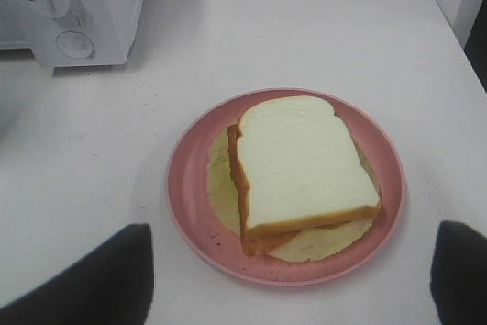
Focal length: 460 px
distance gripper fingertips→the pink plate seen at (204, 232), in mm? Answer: 276 millimeters
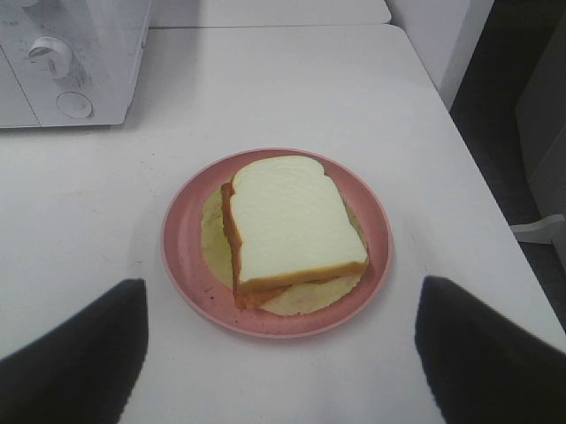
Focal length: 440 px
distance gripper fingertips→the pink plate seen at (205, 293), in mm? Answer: 273 millimeters
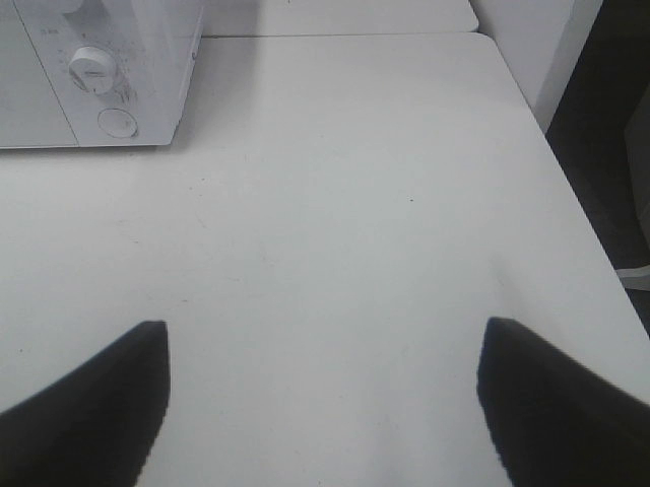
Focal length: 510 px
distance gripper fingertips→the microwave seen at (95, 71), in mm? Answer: 403 millimeters
